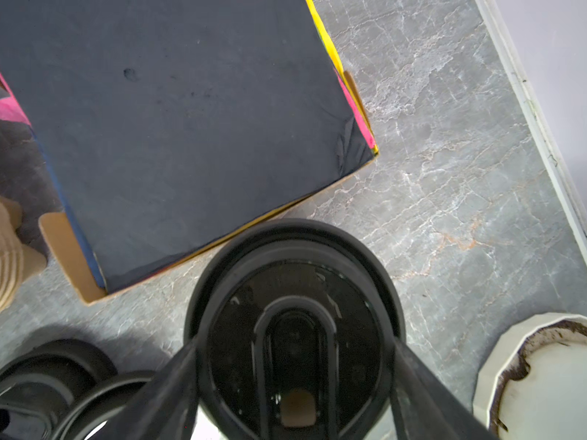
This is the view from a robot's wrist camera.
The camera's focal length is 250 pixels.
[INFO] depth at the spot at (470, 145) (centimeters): 22.9
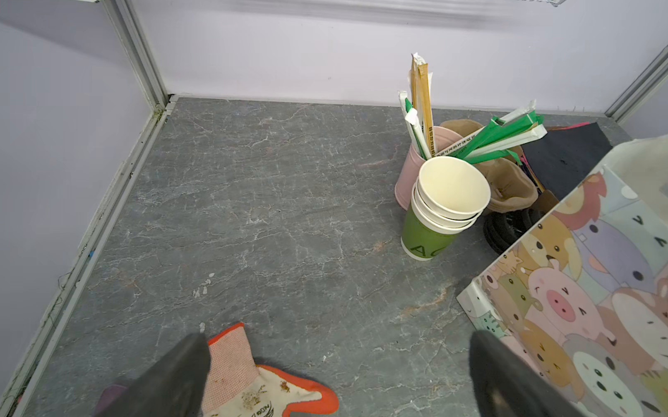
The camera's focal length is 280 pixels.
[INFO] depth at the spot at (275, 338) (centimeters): 36.9
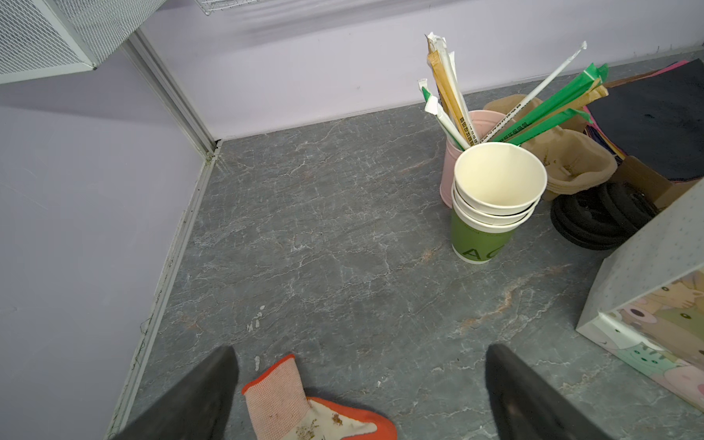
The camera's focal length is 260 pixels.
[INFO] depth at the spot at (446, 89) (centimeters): 31.3
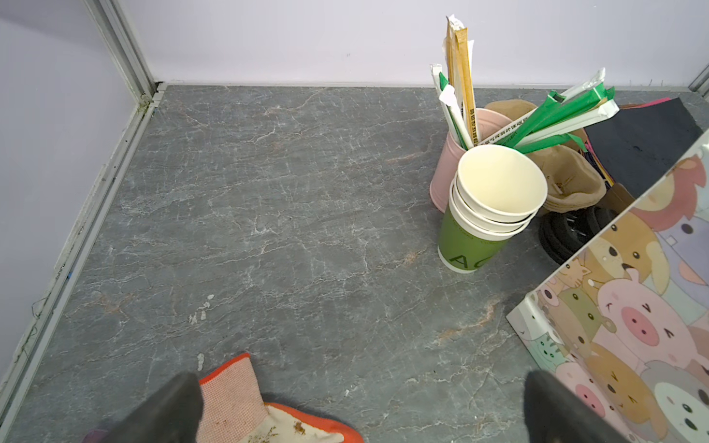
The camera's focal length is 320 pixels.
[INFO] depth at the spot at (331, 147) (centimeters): 54.5
